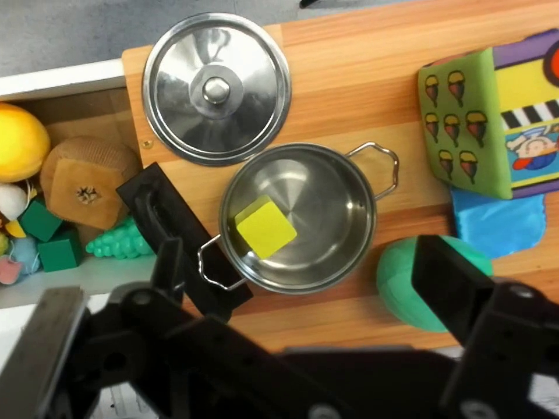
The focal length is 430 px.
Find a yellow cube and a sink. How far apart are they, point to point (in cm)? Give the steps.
Yellow cube: pixel (266, 227), depth ~ 29.3 cm
Sink: pixel (27, 84), depth ~ 30.2 cm
Difference across the image ~ 19.6 cm
Depth difference = 30.2 - 29.3 = 0.9 cm
Distance = sqrt(difference across the image**2 + depth difference**2) = sqrt(19.6**2 + 0.9**2) = 19.6 cm
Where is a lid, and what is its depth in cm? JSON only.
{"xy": [225, 107], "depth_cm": 30.0}
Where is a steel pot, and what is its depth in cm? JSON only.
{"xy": [320, 219], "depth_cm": 31.7}
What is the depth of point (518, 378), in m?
0.075
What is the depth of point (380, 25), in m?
0.294
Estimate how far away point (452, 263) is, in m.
0.131
